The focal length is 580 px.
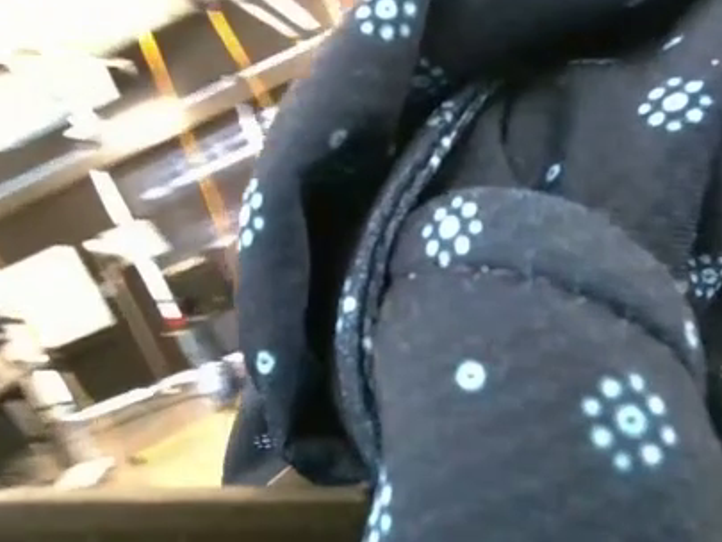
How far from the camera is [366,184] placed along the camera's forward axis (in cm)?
9.1

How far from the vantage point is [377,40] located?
0.279 ft

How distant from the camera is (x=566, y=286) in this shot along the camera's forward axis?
0.065 metres

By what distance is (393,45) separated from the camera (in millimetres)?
85

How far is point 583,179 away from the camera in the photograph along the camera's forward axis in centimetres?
8.3

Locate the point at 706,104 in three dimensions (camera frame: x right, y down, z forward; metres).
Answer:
(0.052, -0.025, 0.082)

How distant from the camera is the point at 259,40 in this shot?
3752 millimetres

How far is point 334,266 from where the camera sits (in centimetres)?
9.2

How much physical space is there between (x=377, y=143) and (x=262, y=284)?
0.089ft

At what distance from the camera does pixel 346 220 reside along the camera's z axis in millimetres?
93

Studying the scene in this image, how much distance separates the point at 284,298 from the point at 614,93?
0.059m

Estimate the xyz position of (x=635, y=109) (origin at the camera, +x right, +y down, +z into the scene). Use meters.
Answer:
(0.042, -0.025, 0.085)

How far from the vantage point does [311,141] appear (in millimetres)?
86

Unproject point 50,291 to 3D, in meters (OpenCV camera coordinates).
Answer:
(-2.402, 0.161, 4.649)
